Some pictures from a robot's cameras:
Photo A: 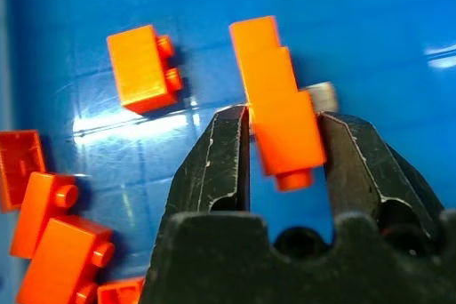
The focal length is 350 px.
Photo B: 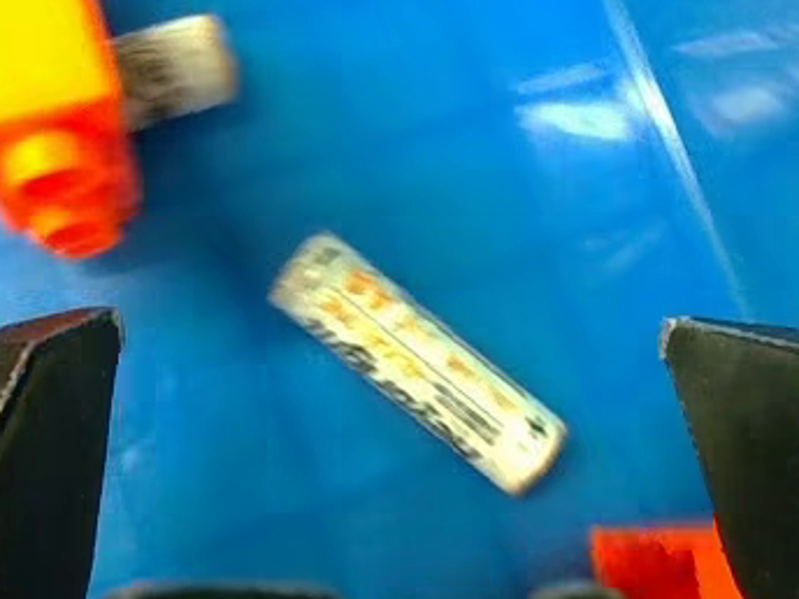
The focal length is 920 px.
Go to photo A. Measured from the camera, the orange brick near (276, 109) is 10.3 cm away.
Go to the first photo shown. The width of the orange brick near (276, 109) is 1.9 cm.
